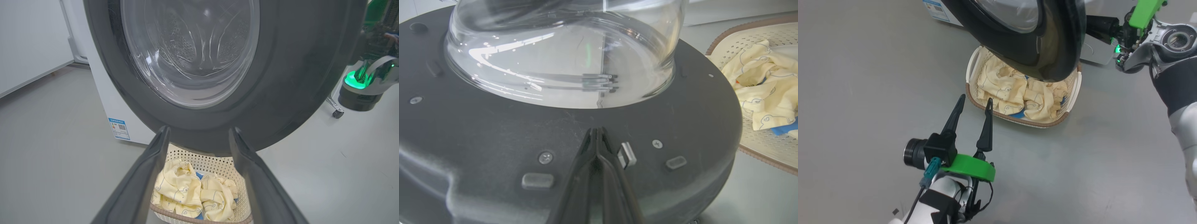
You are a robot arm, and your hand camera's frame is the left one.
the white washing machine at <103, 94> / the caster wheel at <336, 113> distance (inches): 49.9
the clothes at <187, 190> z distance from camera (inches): 16.9
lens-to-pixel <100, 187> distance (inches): 19.4
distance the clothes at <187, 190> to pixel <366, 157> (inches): 35.2
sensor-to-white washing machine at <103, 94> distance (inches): 19.2
